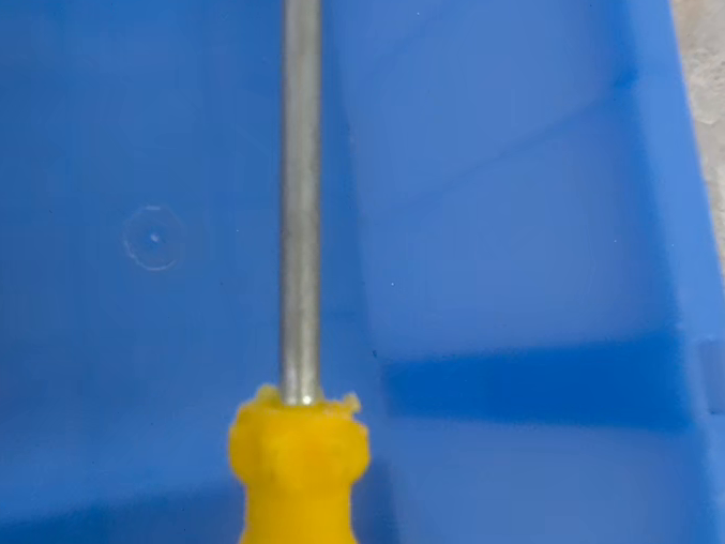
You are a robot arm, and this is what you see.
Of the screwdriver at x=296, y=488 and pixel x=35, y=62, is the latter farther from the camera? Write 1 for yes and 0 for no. 1
